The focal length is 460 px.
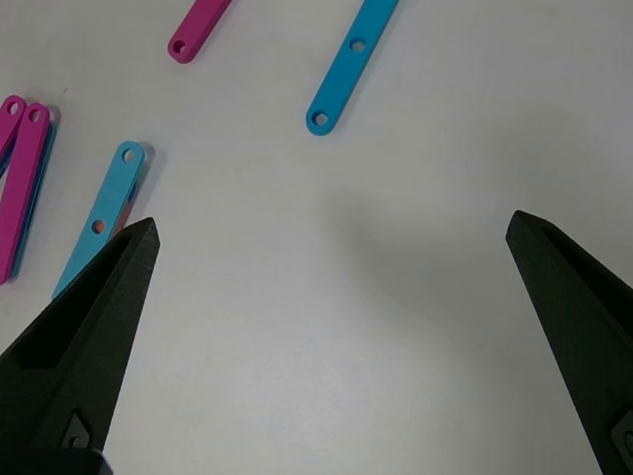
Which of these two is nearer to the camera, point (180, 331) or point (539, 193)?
point (539, 193)

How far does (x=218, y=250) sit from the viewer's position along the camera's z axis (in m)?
0.283

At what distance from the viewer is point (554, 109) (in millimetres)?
261

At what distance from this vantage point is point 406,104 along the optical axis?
0.277m

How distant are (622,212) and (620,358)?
8.01 inches

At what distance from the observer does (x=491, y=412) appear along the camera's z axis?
0.798ft

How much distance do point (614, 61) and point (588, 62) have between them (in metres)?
0.013

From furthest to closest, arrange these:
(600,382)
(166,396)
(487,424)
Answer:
(166,396) → (487,424) → (600,382)

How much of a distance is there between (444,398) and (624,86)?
0.197 metres

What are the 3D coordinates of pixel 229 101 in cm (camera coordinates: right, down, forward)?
(-5.7, -8.8, 29.7)

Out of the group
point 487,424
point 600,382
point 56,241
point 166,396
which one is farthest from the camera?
point 56,241

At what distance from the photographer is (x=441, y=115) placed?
0.892 feet

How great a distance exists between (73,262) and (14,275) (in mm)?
59

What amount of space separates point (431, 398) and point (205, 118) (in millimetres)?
220

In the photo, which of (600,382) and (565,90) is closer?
(600,382)

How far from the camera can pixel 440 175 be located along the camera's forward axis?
10.51 inches

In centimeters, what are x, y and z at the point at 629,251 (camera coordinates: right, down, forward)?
(16.4, 0.7, 24.4)

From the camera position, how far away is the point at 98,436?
0.275ft

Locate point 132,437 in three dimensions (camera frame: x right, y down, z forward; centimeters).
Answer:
(-11.5, 12.5, 27.6)

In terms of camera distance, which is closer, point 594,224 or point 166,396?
point 594,224

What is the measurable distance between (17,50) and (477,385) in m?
0.391

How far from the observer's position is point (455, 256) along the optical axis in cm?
25.9

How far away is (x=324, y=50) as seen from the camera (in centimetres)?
29.0
